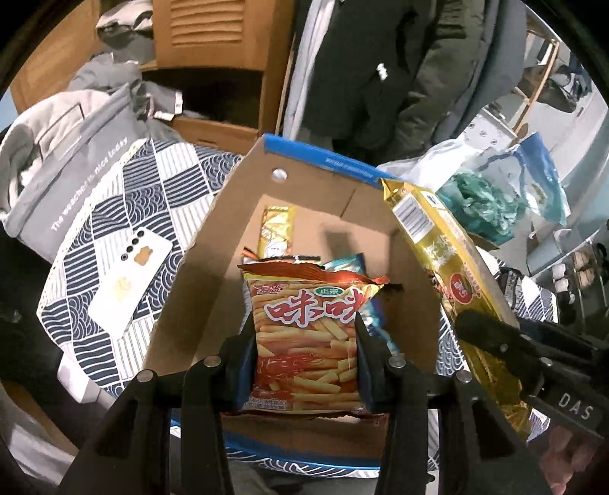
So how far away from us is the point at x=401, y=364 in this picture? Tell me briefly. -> Depth: 2.9 in.
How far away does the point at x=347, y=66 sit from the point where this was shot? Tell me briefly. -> Its depth is about 13.7 in.
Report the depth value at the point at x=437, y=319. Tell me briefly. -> 7.2 in.
